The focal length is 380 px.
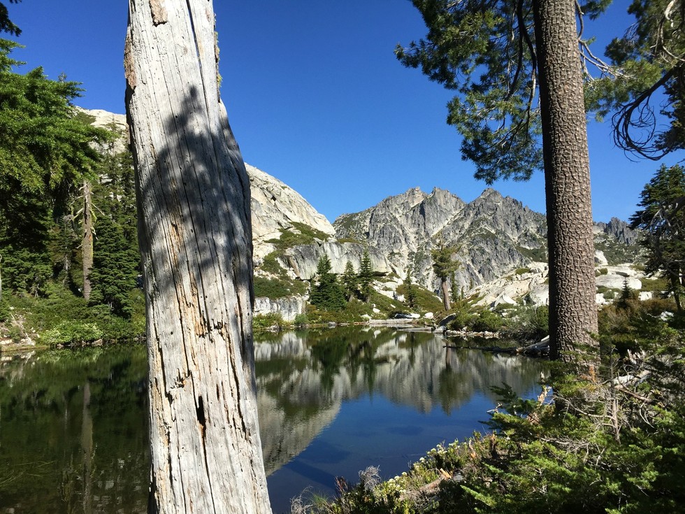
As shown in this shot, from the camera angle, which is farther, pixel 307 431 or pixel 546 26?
pixel 307 431

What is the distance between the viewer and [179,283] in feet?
5.74

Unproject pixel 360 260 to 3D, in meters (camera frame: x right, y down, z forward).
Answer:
(3.54, 0.69, 75.56)

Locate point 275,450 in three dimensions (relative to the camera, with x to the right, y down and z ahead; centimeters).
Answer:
(-139, 398, 783)

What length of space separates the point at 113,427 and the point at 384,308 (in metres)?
56.0

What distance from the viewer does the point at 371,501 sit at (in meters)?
4.12

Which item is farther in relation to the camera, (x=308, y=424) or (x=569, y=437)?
(x=308, y=424)

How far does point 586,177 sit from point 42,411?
12.0m

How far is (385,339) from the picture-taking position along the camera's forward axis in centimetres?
2892

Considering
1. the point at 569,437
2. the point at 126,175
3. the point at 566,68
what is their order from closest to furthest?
1. the point at 569,437
2. the point at 566,68
3. the point at 126,175

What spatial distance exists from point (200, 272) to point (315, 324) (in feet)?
152

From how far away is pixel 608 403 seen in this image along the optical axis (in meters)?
2.49

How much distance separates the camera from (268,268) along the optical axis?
61.6m

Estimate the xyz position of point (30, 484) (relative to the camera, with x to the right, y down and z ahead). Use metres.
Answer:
(-4.60, 3.36, 5.62)

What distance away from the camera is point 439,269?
45594 mm

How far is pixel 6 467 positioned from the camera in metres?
6.12

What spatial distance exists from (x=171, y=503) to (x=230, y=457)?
313 millimetres

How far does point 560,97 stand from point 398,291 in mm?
72046

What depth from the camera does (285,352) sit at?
21.7m

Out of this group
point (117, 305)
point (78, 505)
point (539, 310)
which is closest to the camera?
point (78, 505)

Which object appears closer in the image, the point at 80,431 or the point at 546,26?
the point at 546,26

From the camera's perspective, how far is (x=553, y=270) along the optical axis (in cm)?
414

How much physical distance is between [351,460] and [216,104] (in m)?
7.24
